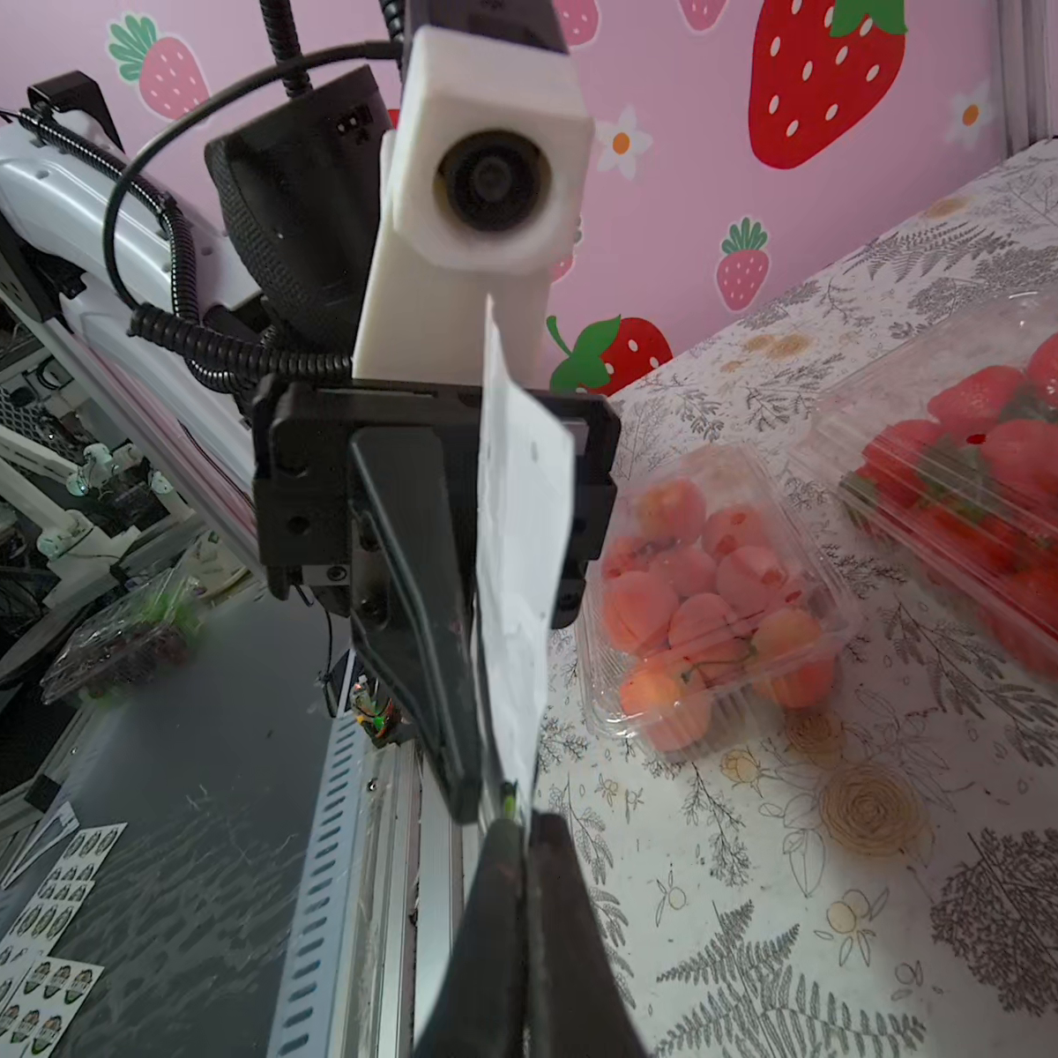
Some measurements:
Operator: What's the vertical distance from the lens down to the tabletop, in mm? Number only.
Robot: 280
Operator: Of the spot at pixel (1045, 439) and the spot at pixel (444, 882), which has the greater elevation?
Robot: spot at pixel (1045, 439)
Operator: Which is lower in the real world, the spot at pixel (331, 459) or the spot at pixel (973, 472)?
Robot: spot at pixel (973, 472)
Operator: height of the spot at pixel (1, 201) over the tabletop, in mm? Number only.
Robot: 376
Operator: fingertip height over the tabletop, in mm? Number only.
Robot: 196
